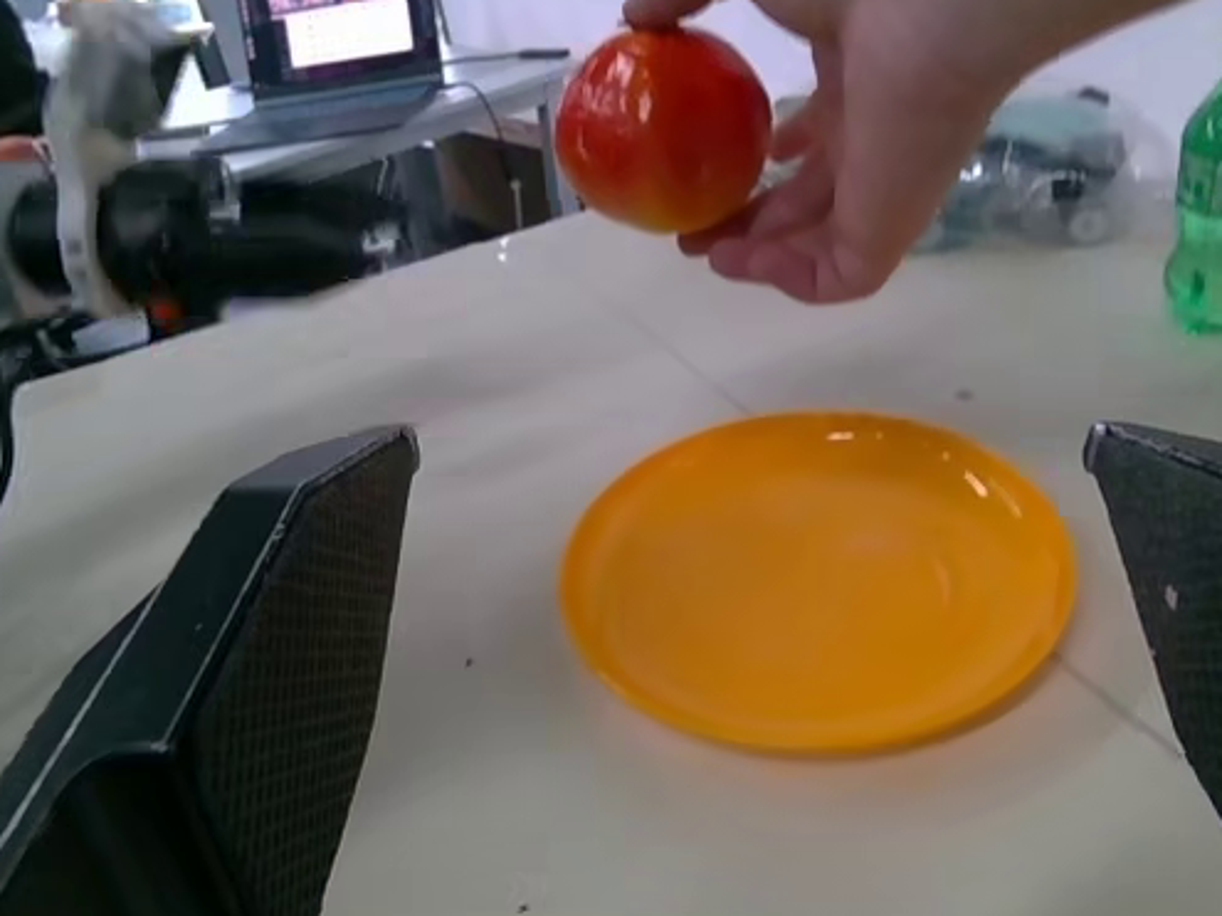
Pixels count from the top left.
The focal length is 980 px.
Is the apple less wide than 10 cm? yes
In camera terms, the target is the apple at (665,124): what left/right, up/down and forward/back move should the plate at (820,574) make to get there? Answer in centimeters. 7.0 cm to the left, 14.5 cm up, 13.3 cm back
